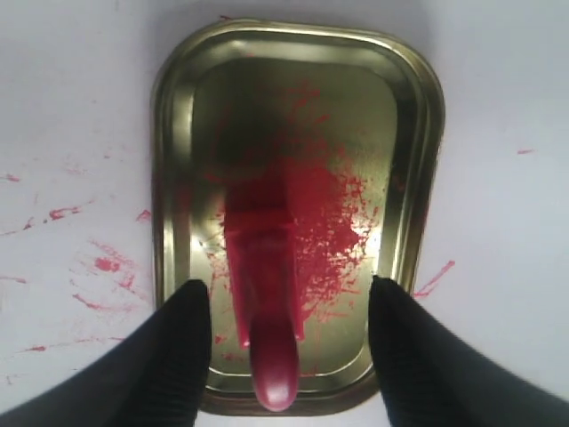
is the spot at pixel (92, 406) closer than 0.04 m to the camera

No

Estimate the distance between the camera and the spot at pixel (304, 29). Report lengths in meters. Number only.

0.121

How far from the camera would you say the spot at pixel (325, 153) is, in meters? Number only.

0.137

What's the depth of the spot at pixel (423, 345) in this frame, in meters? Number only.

0.082

